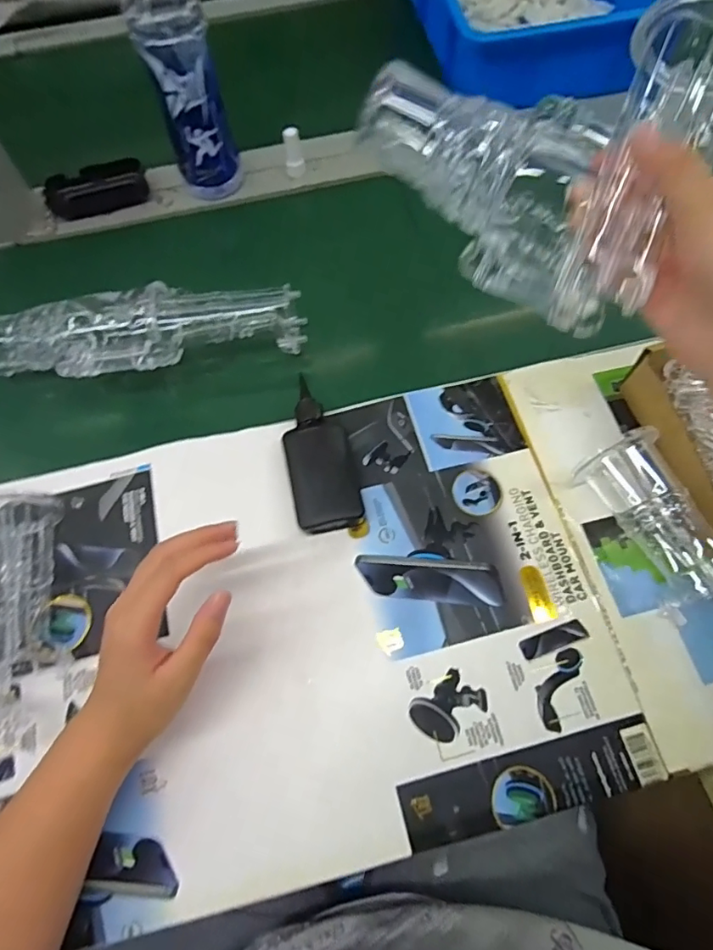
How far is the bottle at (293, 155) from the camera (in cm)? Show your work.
Endpoints: (290, 126), (297, 178)
True size: about 5.9 cm
Size in pixels = sqrt((297 - 290)^2 + (178 - 126)^2) = 52 px
Focal length: about 520 px
Distance from the camera = focal length * true size / size in pixels = 520 * 5.9 / 52 = 59.0 cm
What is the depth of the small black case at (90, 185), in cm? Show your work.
Endpoints: (45, 203), (146, 177)
True size: about 11.9 cm
Size in pixels = sqrt((146 - 45)^2 + (203 - 177)^2) = 104 px
Distance from the camera = focal length * true size / size in pixels = 520 * 11.9 / 104 = 59.5 cm
